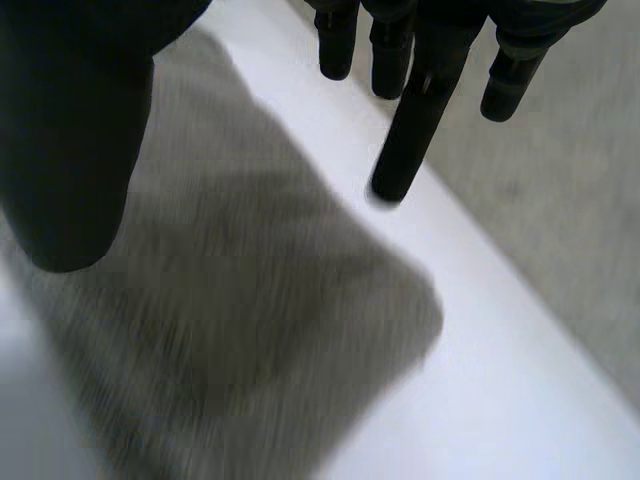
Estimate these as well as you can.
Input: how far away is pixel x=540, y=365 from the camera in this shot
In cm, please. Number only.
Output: 40
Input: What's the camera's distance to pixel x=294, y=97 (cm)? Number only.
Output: 42
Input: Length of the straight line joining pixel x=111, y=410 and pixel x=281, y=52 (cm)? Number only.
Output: 46
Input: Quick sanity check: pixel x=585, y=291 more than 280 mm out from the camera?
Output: yes
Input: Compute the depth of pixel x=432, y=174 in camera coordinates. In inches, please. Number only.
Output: 24
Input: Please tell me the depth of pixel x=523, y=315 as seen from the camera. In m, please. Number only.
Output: 0.46
